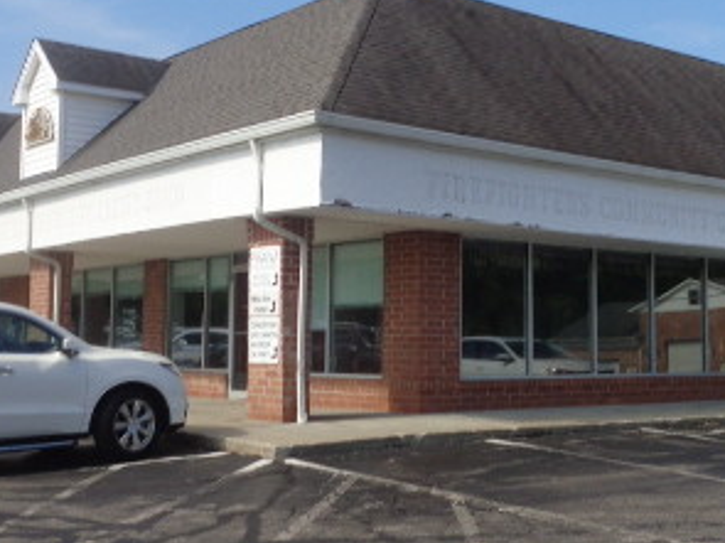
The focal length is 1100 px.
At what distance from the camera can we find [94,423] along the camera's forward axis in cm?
1161

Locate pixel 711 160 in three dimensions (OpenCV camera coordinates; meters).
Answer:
(5.94, -1.88, 18.27)

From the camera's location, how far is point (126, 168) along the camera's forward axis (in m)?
17.0

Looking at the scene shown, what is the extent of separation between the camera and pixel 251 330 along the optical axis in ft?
49.1

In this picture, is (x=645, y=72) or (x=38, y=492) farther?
(x=645, y=72)

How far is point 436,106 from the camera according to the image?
48.8ft

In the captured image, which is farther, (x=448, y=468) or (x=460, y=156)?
(x=460, y=156)

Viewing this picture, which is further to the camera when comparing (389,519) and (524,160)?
(524,160)

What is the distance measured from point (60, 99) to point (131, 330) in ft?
16.2

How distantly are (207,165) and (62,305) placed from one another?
618cm

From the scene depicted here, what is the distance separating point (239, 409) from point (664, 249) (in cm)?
746

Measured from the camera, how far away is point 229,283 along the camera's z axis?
20.1m

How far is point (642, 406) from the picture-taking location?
17.8m

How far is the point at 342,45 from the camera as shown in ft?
51.2

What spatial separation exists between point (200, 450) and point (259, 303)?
273cm

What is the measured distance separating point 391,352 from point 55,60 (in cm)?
955

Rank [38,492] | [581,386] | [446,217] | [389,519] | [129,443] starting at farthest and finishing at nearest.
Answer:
[581,386] > [446,217] > [129,443] > [38,492] > [389,519]

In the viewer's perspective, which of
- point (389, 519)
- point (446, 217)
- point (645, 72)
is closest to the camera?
point (389, 519)

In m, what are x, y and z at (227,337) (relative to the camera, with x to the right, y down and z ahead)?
(-2.42, 1.20, 20.03)

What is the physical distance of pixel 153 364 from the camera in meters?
12.2

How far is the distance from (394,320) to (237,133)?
11.8 ft

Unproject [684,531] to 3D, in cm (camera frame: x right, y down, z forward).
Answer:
(232, 187, 772)

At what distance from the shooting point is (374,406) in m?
16.1
